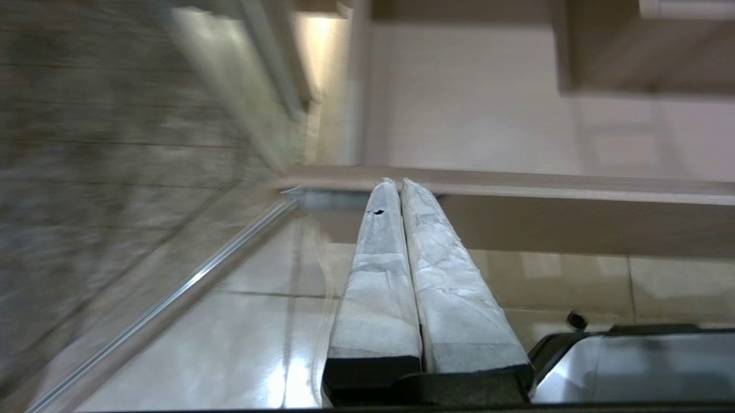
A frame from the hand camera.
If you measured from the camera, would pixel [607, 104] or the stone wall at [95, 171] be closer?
Pixel [607, 104]
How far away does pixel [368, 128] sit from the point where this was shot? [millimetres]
436 mm
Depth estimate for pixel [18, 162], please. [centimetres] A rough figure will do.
66 cm
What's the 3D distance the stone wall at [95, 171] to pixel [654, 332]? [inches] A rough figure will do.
33 in
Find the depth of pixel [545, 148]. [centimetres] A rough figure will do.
43 cm
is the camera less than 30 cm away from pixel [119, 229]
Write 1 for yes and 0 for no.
0
